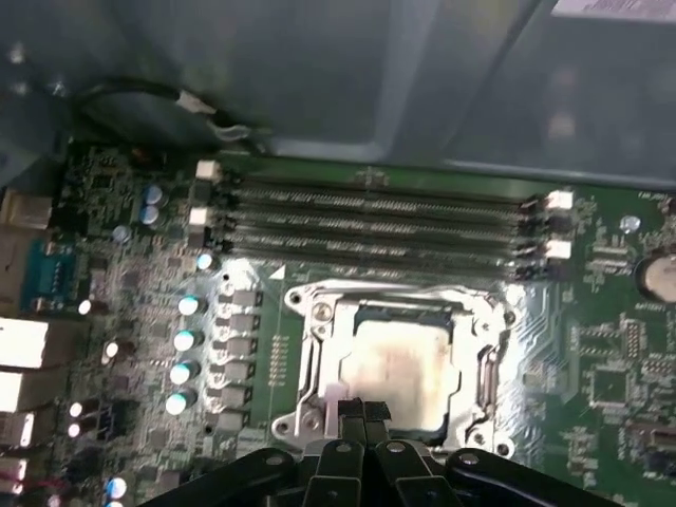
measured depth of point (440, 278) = 18.7 cm
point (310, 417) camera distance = 17.7 cm
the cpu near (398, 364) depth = 17.6 cm
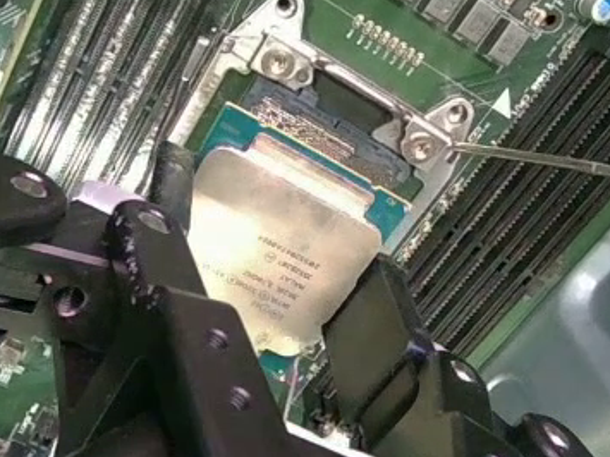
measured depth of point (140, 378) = 8.7 cm
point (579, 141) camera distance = 20.5 cm
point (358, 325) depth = 14.4 cm
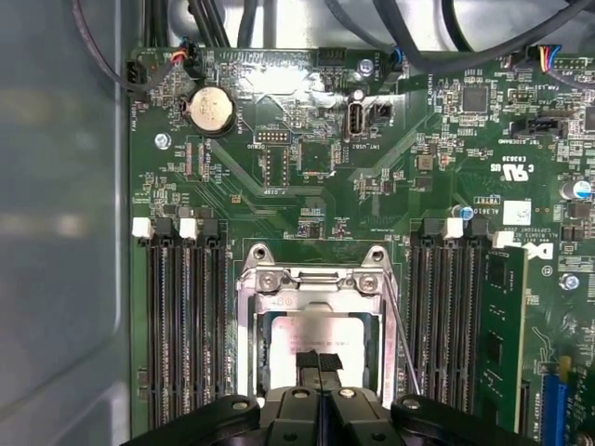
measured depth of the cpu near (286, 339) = 17.2 cm
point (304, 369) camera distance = 14.2 cm
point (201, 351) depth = 17.9 cm
